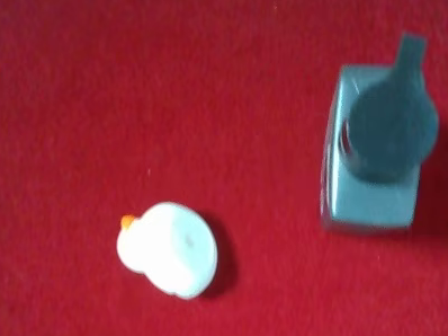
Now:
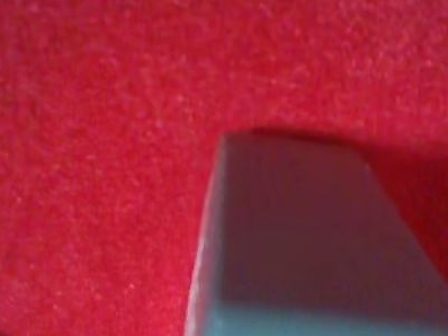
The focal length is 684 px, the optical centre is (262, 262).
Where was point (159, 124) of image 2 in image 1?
[304, 110]
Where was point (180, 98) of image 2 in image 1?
[315, 99]
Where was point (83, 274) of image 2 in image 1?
[261, 184]
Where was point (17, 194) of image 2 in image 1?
[235, 143]
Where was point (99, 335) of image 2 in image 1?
[265, 218]
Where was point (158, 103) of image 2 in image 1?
[304, 101]
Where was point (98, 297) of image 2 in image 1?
[267, 196]
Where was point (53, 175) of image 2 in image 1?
[253, 134]
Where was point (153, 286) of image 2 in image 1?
[295, 191]
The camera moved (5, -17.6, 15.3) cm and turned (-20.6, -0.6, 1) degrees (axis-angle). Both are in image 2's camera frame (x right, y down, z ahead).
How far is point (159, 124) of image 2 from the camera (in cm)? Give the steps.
Same point in image 1: (304, 110)
Lens distortion: small
Without the rotation = (304, 110) rotated by (20.6, 0.6, -1) degrees = (313, -186)
Disparity in y = -186 - 124 = -310 px
Pixels from centre = -186 - 262 = -448 px
Depth = (focal length · move down - pixels from centre · move ahead) / disparity = (684 · (-17.6) - (-448) · 15.3) / (-310) = (-12038.4 - (-6854.4)) / (-310) = -5184 / (-310) = 16.7 cm
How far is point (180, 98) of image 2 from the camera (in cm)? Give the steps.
Same point in image 1: (315, 99)
Lens distortion: small
Without the rotation = (315, 99) rotated by (20.6, 0.6, -1) degrees = (326, -201)
Disparity in y = -201 - 98 = -299 px
Pixels from centre = -201 - 262 = -463 px
Depth = (focal length · move down - pixels from centre · move ahead) / disparity = (684 · (-17.6) - (-463) · 15.3) / (-299) = (-12038.4 - (-7083.9)) / (-299) = -4954.5 / (-299) = 16.6 cm
